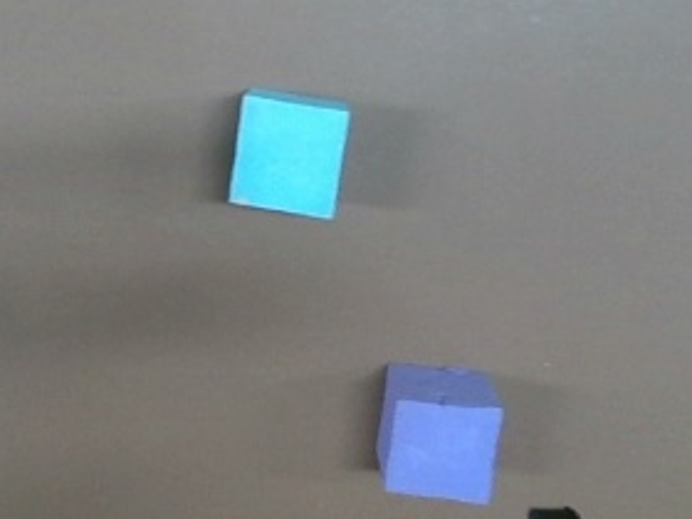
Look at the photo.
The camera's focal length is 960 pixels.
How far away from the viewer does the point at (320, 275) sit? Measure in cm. 59.6
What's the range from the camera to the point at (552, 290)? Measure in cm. 60.0
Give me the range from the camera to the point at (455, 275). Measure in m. 0.597
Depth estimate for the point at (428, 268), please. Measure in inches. 23.4
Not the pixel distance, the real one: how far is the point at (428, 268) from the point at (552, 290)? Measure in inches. 3.1
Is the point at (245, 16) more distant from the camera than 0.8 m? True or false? false
